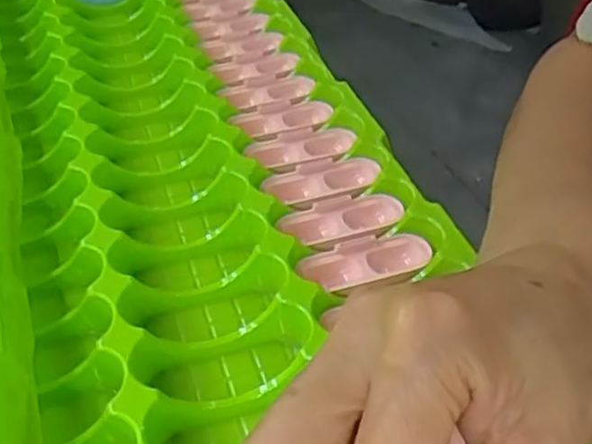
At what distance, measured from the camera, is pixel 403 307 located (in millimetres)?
170

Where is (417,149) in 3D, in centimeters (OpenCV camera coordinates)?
(28.5, -16.9, 168.5)

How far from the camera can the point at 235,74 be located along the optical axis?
45.3 centimetres

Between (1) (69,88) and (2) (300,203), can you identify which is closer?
(2) (300,203)

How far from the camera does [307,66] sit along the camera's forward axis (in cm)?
44.9

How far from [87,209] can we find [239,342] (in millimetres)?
104

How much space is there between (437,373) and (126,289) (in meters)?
0.179

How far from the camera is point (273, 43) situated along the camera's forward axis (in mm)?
479

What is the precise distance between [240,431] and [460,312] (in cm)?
14.4

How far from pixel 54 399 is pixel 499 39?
75.81 inches

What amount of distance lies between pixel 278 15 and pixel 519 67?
1.584m

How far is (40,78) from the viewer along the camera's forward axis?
0.456 m

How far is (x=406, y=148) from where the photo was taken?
1.676 meters

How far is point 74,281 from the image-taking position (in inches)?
13.31

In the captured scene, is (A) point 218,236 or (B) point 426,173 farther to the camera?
(B) point 426,173

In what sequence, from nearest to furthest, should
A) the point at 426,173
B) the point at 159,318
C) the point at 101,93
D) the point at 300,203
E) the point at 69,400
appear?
the point at 69,400 → the point at 159,318 → the point at 300,203 → the point at 101,93 → the point at 426,173

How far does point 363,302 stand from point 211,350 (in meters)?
0.134

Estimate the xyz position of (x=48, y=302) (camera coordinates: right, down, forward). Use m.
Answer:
(-0.115, 0.037, 0.333)

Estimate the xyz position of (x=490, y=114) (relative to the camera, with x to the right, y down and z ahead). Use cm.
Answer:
(48.3, -26.8, 179.0)

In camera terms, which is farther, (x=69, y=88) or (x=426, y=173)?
(x=426, y=173)

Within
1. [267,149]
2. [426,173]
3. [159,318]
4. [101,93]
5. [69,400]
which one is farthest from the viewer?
[426,173]

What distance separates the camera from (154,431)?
273 millimetres

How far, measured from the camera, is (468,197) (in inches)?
65.48
